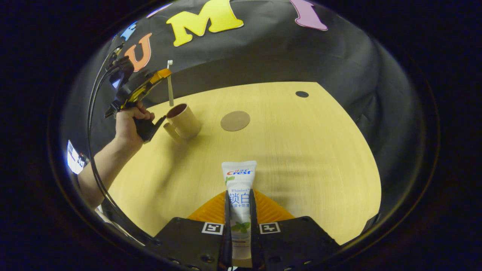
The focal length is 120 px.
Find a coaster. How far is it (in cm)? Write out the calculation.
Location: (235, 121)
Endpoints: (221, 125), (249, 116)
Size in pixels = sqrt((249 - 221)^2 + (125 - 116)^2) = 29 px
Physical size ≈ 9.4 cm
Distance from the camera = focal length * physical size / size in pixels = 120 * 9.4 / 29 = 38.9 cm
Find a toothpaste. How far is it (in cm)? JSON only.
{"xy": [239, 195], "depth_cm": 12.2}
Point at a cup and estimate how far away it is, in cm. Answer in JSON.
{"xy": [183, 121], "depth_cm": 30.2}
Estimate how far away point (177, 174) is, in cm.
27.2
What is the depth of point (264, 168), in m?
0.250
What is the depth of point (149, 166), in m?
0.305
